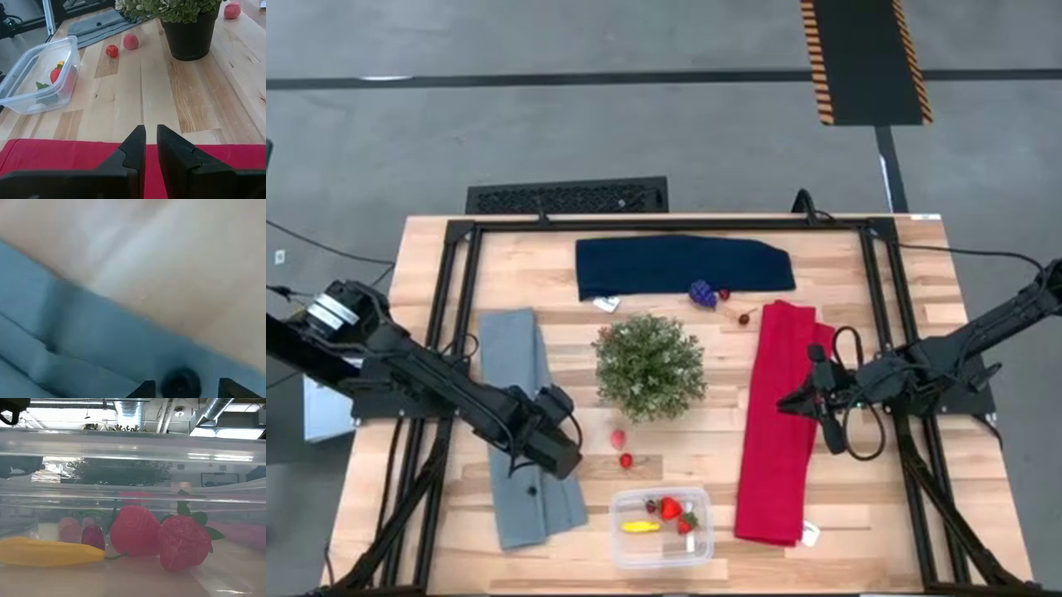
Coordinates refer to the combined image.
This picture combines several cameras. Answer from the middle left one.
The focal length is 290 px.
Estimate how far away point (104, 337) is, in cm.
11.2
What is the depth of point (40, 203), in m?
0.105
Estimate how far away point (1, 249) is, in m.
0.106
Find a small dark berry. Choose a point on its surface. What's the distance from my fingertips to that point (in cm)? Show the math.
Where the fingertips would meet: pixel (185, 392), depth ≈ 11.0 cm
Small dark berry: pixel (181, 386), depth ≈ 11.4 cm
Forward = object depth - fingertip depth = 11.4 - 11.0 = 0.4 cm
Right of the fingertips ≈ -0.1 cm
Down from the fingertips ≈ -0.1 cm
Distance = √(forward² + right² + down²) = √(0.4² + (-0.1)² + (-0.1)²) = 0.4 cm
